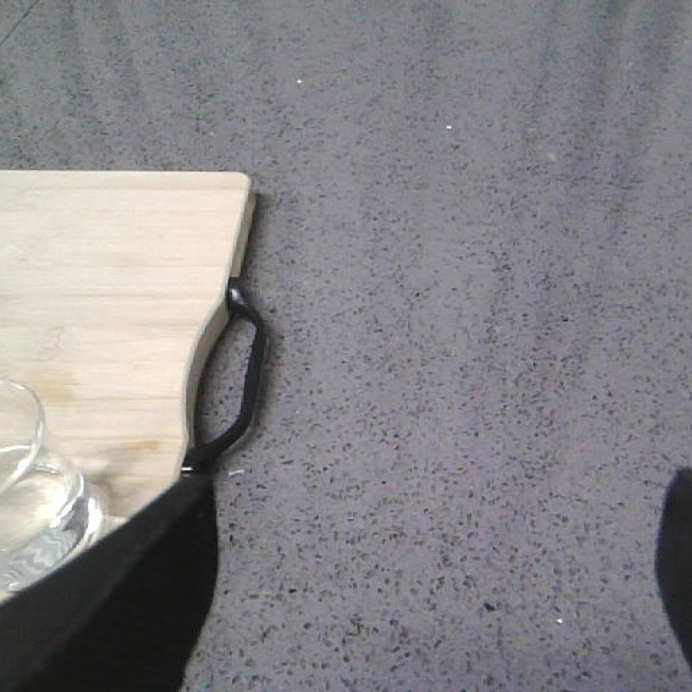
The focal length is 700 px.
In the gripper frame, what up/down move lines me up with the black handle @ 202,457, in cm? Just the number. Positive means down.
7.4
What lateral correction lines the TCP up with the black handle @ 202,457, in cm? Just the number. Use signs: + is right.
-9.6
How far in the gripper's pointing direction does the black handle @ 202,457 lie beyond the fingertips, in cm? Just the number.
14.7
